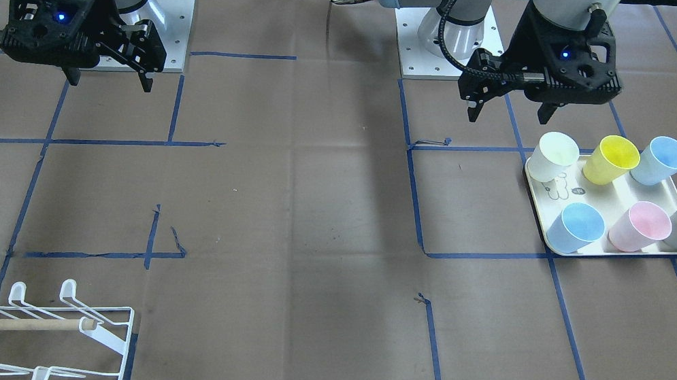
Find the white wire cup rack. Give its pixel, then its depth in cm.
(65, 362), 74.7 cm
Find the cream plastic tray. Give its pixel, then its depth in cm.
(610, 198), 94.2 cm
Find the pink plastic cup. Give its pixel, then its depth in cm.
(645, 223), 87.4 cm
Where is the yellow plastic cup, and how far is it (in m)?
(613, 156), 0.933 m
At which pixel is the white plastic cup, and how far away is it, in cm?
(554, 152), 94.3 cm
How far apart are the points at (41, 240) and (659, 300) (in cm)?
110.3
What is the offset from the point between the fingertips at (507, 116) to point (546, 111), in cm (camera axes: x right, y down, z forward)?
4.4, -0.4, -1.5
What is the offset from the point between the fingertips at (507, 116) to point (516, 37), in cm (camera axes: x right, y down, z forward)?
-3.1, -6.9, -10.9
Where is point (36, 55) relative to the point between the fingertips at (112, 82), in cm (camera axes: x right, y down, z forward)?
0.8, 1.2, -17.3
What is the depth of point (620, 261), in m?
0.875
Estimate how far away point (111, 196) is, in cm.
89.6
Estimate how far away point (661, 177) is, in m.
0.922
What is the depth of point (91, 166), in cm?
92.5
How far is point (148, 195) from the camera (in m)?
0.901
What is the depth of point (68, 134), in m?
0.958
